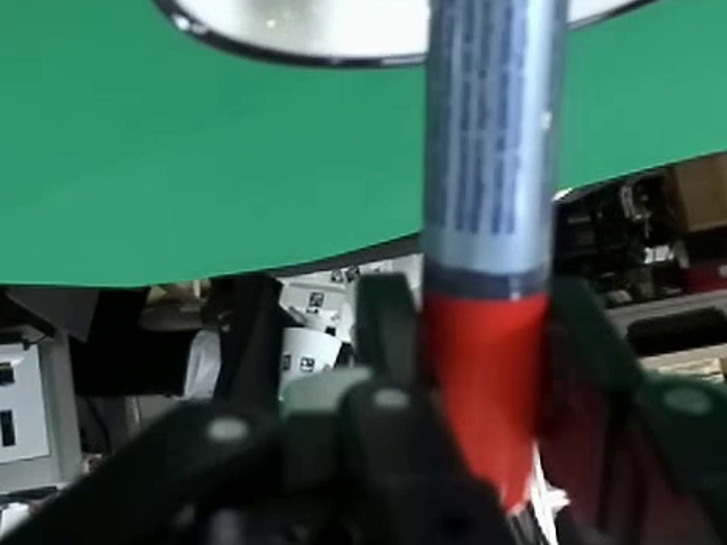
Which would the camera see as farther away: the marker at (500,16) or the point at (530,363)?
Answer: The point at (530,363).
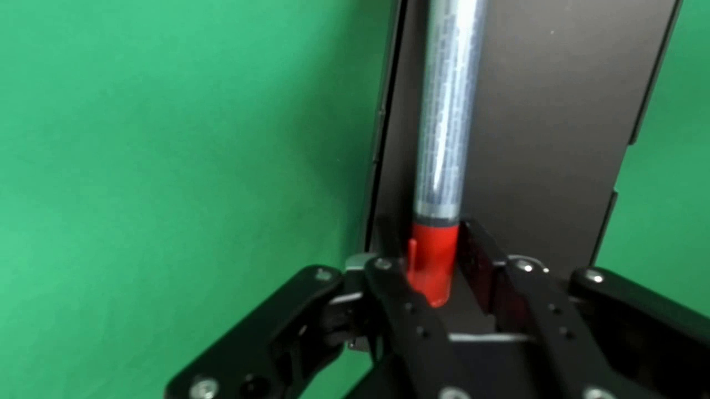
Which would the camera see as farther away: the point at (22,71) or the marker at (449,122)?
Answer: The point at (22,71).
